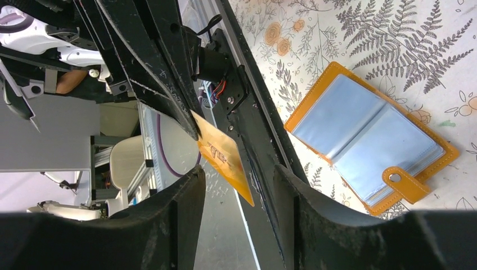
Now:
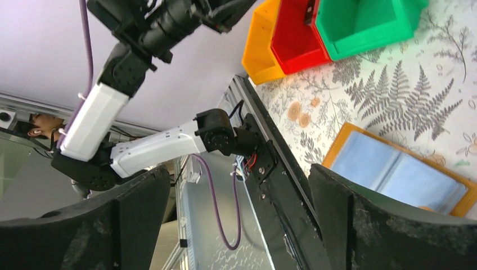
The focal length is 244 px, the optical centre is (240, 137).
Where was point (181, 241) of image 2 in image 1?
[147, 161]
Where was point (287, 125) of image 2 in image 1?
[262, 50]
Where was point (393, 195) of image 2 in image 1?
[367, 148]
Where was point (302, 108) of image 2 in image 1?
[282, 31]
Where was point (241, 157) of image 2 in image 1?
[208, 82]
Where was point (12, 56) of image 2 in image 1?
out of view
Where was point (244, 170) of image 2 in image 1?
[211, 96]
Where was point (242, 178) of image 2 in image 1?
[209, 105]
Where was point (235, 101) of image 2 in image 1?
[203, 10]
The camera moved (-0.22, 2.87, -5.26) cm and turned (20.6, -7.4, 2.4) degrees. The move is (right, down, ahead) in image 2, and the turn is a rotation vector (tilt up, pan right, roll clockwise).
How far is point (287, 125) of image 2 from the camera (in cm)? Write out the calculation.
Same point in image 1: (262, 50)
Lens distortion: small
Corrected for the turn = (262, 50) rotated by (-20.6, 7.4, -2.4) degrees = (291, 139)
Parallax in y = 139 - 125 = 14 px
Pixels from centre = 139 - 137 = 2 px
Depth = (focal length × move down - pixels from centre × move ahead) / parallax = (244 × 2.87 - 2 × (-5.26)) / 14 = (700.28 - (-10.52)) / 14 = 710.8 / 14 = 50.8 cm
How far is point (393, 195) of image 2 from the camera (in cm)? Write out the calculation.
Same point in image 1: (367, 148)
Lens distortion: small
Corrected for the turn = (367, 148) rotated by (-20.6, 7.4, -2.4) degrees = (427, 239)
Parallax in y = 239 - 195 = 44 px
Pixels from centre = 239 - 137 = 102 px
Depth = (focal length × move down - pixels from centre × move ahead) / parallax = (244 × 2.87 - 102 × (-5.26)) / 44 = (700.28 - (-536.52)) / 44 = 1236.8 / 44 = 28.1 cm
